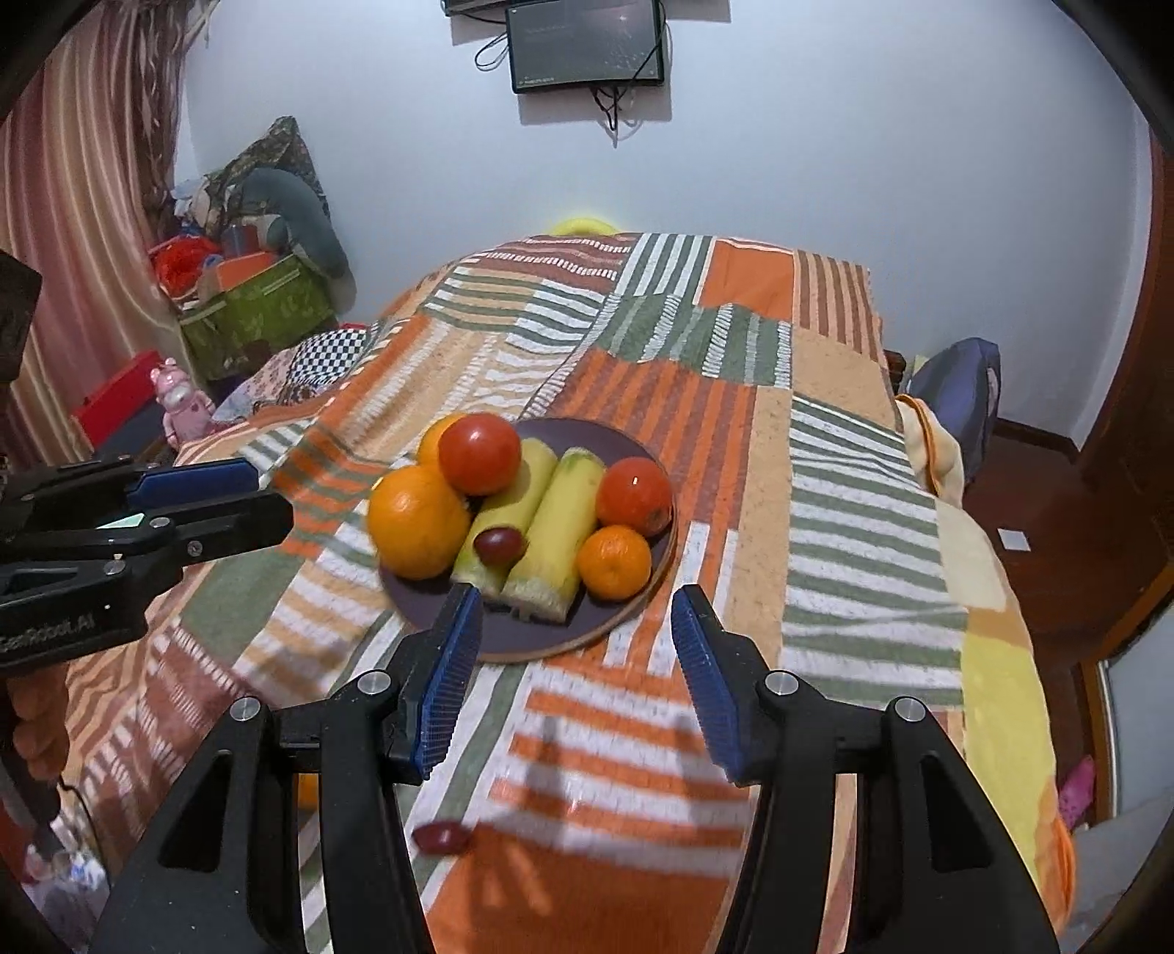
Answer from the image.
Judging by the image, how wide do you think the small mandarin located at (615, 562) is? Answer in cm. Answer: About 3.9 centimeters across.
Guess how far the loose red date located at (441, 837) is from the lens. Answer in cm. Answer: Somewhere near 14.4 centimeters.
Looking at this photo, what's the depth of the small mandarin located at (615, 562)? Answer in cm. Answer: 22.2 centimeters from the camera.
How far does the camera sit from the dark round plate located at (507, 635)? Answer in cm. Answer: Looks like 23.2 centimeters.
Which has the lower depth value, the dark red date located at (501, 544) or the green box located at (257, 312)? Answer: That's the dark red date.
